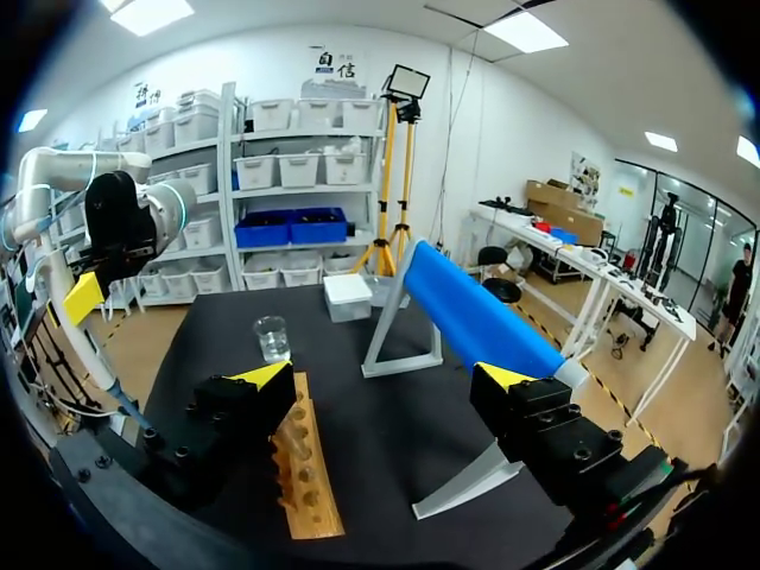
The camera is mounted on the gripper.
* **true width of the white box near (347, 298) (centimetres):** 11
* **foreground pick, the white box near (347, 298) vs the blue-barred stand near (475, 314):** blue-barred stand
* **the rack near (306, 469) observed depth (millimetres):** 208
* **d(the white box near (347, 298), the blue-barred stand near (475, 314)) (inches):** 16
